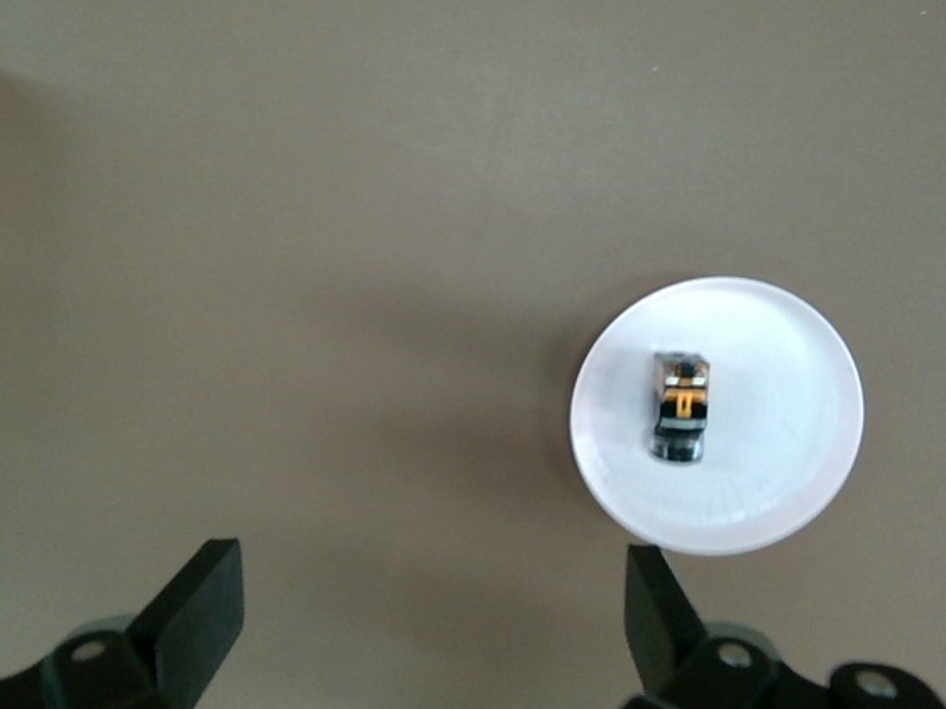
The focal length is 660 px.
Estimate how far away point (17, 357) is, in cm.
48.1
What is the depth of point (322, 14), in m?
0.423
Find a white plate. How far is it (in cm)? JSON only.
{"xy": [786, 391], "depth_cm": 43.6}
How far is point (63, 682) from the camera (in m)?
0.099
